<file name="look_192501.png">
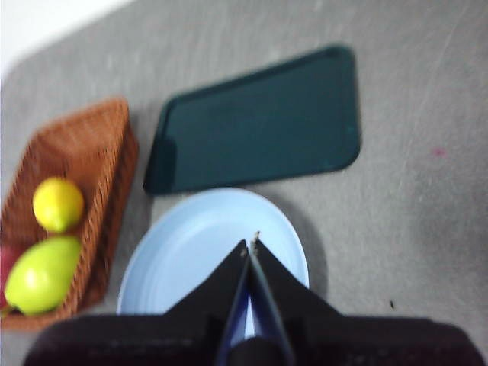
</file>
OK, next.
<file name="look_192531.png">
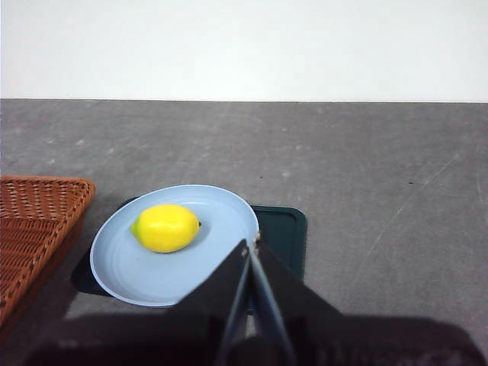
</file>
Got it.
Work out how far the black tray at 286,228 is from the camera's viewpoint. 0.45 meters.
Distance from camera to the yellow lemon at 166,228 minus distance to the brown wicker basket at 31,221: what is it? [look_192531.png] -0.08 meters.
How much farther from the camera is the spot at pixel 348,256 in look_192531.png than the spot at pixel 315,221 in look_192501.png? 0.10 meters.
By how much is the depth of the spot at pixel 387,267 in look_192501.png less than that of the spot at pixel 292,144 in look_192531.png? 0.35 meters.
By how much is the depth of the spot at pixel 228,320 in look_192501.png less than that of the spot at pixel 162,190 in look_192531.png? 0.41 meters.
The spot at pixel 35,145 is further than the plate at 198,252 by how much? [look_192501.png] 0.14 meters.
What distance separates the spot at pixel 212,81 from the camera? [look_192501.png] 0.47 meters.
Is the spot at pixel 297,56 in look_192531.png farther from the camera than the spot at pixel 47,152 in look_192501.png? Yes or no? Yes.
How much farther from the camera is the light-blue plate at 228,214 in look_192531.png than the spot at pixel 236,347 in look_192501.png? 0.39 meters.
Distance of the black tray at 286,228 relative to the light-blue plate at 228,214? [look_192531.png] 0.08 meters.
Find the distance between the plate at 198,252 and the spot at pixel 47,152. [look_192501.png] 0.31 meters.
